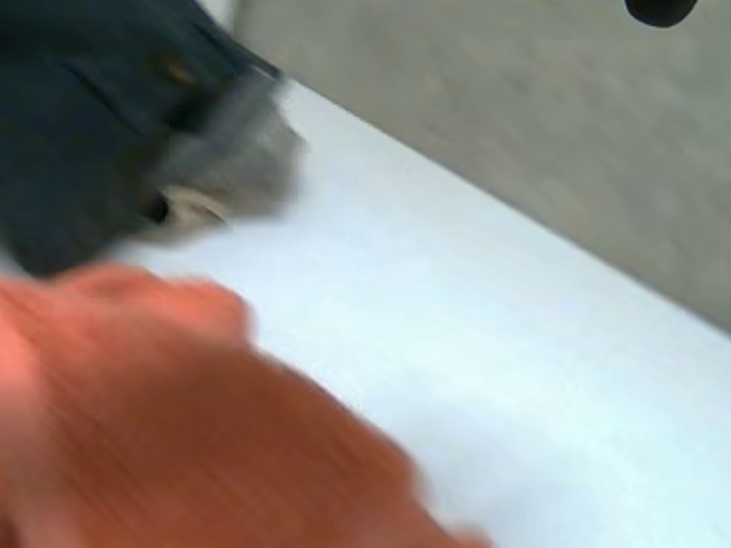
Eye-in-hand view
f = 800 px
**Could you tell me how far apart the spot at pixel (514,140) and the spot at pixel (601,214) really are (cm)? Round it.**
It's about 10 centimeters.

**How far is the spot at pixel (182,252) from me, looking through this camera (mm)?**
I'd say 477 millimeters.

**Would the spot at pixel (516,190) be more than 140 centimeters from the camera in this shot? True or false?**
False.

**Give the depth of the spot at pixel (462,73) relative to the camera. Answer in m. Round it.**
Looks like 0.74 meters.

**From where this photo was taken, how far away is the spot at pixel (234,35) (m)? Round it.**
The camera is 0.91 meters from the spot at pixel (234,35).

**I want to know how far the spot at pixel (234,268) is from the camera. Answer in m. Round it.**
Somewhere near 0.48 meters.

